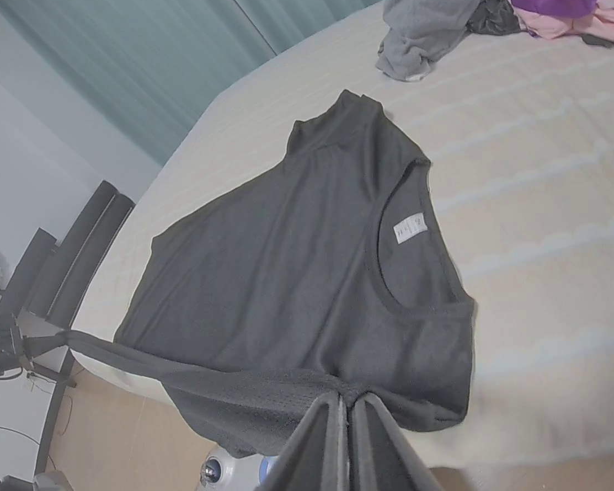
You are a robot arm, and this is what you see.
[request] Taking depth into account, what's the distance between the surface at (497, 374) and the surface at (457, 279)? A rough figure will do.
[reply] Approximately 8cm
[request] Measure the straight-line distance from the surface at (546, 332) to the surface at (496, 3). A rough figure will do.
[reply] Approximately 56cm
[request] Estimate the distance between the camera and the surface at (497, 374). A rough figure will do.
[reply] Approximately 15cm
